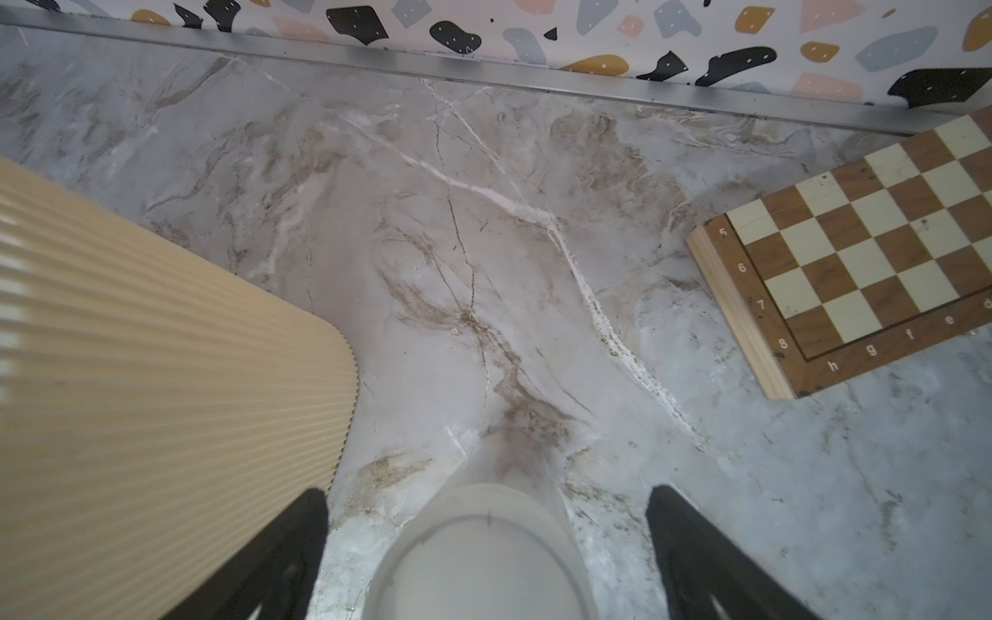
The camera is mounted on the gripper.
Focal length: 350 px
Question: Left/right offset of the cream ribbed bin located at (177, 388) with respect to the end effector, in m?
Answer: left by 0.106 m

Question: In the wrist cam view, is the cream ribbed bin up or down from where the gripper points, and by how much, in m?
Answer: up by 0.012 m

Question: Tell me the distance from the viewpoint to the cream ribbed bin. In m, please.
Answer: 0.118 m

